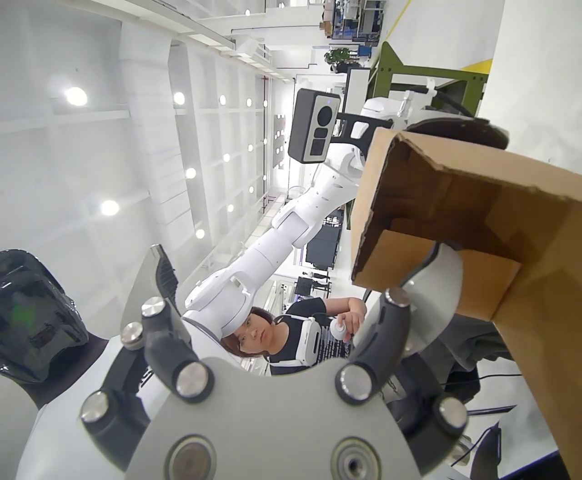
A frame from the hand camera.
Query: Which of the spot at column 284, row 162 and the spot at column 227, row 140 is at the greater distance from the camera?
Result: spot at column 284, row 162
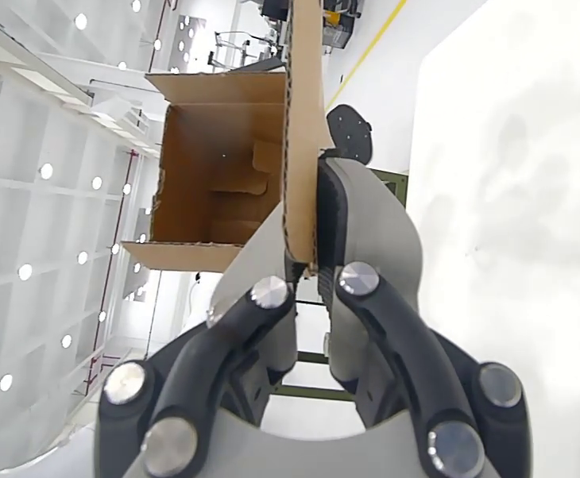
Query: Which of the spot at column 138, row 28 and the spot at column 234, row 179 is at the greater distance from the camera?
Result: spot at column 138, row 28
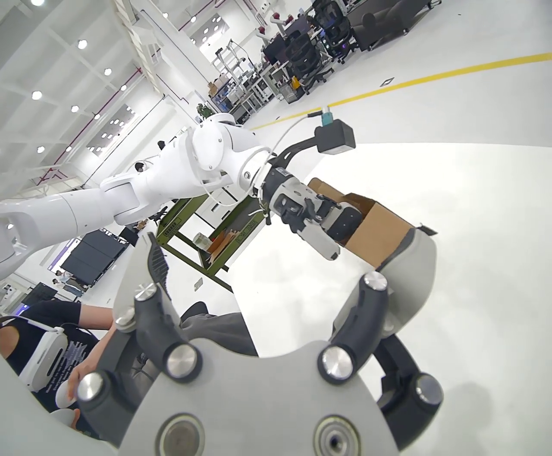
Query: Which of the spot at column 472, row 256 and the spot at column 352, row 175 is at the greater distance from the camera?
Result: spot at column 352, row 175
